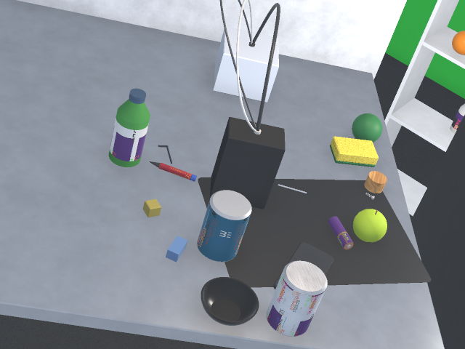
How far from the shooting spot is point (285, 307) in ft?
4.492

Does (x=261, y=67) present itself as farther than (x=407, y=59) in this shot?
No

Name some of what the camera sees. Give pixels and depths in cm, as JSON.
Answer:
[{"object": "ball", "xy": [367, 127], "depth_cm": 184.9}, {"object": "bottle", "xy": [130, 130], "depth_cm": 157.9}]

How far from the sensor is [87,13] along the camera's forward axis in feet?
6.639

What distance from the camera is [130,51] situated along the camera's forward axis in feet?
6.398

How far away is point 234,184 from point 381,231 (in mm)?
291

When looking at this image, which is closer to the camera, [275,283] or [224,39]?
[275,283]

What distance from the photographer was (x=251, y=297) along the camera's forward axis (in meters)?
1.420

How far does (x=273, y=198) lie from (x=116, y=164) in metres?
0.310

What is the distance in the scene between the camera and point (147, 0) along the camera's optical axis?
2.005 m

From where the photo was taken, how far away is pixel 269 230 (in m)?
1.597

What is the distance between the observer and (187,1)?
200.9cm

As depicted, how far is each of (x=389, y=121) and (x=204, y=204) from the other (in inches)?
51.74

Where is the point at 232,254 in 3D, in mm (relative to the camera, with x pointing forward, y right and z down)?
(1496, -1, 140)

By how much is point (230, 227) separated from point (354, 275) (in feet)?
0.886

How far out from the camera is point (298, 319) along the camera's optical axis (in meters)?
1.377

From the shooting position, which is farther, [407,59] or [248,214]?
[407,59]

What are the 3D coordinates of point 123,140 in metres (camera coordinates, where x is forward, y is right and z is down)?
(1.596, -0.204, -0.063)
